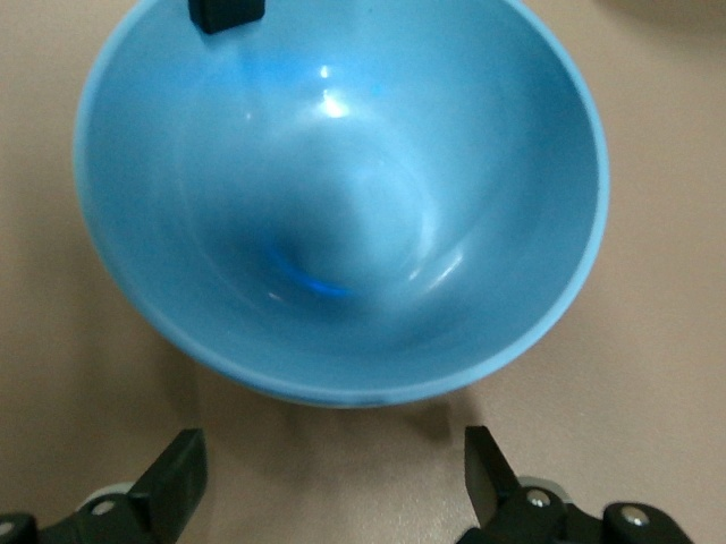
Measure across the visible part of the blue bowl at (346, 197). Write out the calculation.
Physical size ~ 13.9 cm
Opposite edges: (81, 202), (606, 202)
Apparent size = 606 - 81 = 525 px
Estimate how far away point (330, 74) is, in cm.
17.1
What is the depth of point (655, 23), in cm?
22.1
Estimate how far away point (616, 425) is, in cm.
17.1
